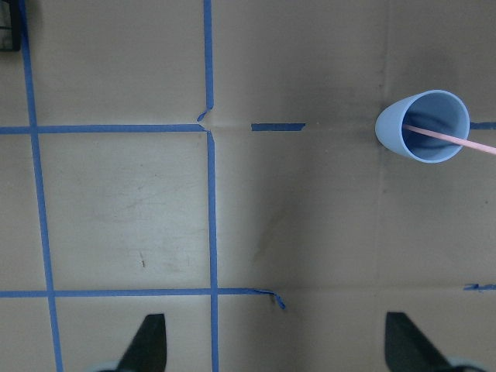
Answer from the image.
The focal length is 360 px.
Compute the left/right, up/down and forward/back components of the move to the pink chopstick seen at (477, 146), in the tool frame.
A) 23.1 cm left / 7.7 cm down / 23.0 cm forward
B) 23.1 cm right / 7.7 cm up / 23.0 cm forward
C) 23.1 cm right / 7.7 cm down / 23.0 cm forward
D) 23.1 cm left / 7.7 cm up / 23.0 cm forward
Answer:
B
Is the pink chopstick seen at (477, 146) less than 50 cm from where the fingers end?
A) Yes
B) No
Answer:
A
